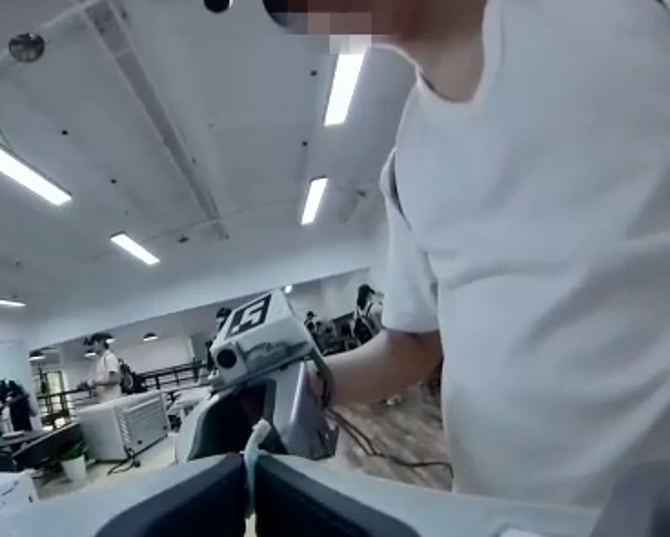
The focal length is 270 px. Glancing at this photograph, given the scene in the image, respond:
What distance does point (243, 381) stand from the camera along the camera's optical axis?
8.14 inches

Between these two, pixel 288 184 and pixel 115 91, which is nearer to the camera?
pixel 115 91

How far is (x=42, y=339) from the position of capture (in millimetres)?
3369

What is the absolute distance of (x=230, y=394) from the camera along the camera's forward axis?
7.53 inches

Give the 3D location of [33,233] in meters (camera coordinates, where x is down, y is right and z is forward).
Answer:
(-0.797, -4.426, 2.611)

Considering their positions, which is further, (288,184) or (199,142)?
(288,184)

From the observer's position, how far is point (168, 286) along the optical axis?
4554 millimetres

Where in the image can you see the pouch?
(253, 448)

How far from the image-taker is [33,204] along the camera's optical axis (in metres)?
2.236

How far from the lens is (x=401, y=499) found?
6.2 cm

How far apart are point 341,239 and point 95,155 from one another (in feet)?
14.923

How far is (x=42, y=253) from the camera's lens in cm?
307.3

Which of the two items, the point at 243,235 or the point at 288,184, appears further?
the point at 243,235

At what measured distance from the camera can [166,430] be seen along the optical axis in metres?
1.140

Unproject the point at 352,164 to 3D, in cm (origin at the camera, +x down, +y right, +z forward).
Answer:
(-159.2, 30.4, 433.5)

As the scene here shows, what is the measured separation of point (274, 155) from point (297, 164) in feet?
1.446

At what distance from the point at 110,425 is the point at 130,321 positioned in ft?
14.502

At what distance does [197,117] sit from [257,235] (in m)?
2.972
